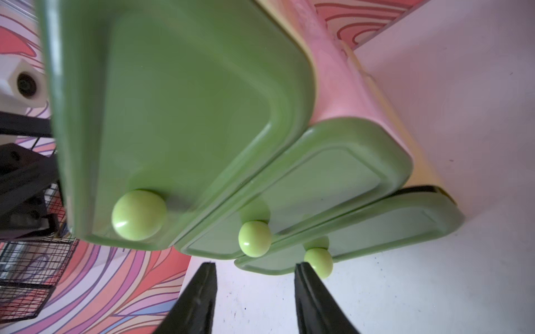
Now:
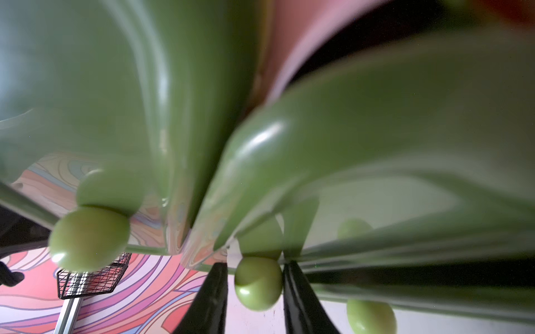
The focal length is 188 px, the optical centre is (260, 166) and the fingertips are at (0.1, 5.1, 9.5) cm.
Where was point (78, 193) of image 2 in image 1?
[134, 179]
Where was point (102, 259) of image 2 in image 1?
[151, 229]
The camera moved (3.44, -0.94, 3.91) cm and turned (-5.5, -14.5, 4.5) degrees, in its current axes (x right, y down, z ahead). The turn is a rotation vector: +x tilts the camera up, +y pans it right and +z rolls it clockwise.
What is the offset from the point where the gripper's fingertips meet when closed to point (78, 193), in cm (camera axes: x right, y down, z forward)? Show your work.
In image 1: (134, 179)
Lens distortion: small
Without the rotation = (134, 179) rotated by (5.5, 14.5, -4.5) degrees = (195, 167)
Disparity in x = 195 - 78 = 117 px
Pixels from centre = 195 - 260 = -65 px
Depth = (focal length * move right - pixels from centre * move ahead) / disparity = (188 * 3.44 - (-65) * 3.91) / 117 = (646.72 - (-254.15)) / 117 = 900.87 / 117 = 7.7 cm
Right of the camera = (x - centre x) * depth / focal length = (78 - 260) * 7.7 / 188 = -7.5 cm
Down from the camera = (y - centre y) * depth / focal length = (193 - 166) * 7.7 / 188 = 1.1 cm
Offset = (right, down, depth) - fingertips = (-7.5, 1.1, 7.7) - (0.1, 5.1, 9.5) = (-7.6, -4.0, -1.8) cm
If I closed now, would that point be between the fingertips? no
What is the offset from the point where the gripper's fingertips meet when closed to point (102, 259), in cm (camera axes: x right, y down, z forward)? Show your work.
In image 1: (151, 229)
Lens distortion: small
Without the rotation = (151, 229) rotated by (5.5, 14.5, -4.5) degrees = (213, 210)
Disparity in x = 213 - 102 = 111 px
Pixels from centre = 213 - 260 = -47 px
Depth = (focal length * move right - pixels from centre * move ahead) / disparity = (188 * 3.44 - (-47) * 3.91) / 111 = (646.72 - (-183.77)) / 111 = 830.49 / 111 = 7.5 cm
Right of the camera: about -6.3 cm
Down from the camera: about 3.5 cm
Offset = (right, down, depth) - fingertips = (-6.3, 3.5, 7.5) - (0.1, 5.1, 9.5) = (-6.4, -1.6, -2.0) cm
If I closed now, would that point be between the fingertips? no
